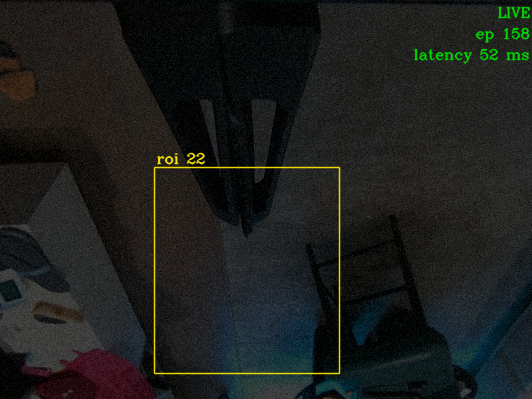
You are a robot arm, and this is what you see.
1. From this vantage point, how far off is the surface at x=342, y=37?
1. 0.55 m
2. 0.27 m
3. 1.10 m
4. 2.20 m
3. 1.10 m
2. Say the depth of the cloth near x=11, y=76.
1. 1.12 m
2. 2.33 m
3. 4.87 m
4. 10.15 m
1. 1.12 m
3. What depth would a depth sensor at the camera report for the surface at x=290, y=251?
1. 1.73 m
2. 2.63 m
1. 1.73 m
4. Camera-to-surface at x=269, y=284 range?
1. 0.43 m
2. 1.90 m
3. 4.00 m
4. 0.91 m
2. 1.90 m
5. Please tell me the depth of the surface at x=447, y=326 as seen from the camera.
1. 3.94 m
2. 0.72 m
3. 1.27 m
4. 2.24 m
4. 2.24 m
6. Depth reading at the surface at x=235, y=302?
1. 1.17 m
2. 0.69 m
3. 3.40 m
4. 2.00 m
4. 2.00 m
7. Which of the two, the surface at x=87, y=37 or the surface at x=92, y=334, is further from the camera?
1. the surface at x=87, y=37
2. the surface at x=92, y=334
2. the surface at x=92, y=334
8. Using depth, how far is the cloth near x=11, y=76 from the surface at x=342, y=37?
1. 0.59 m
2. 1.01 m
2. 1.01 m
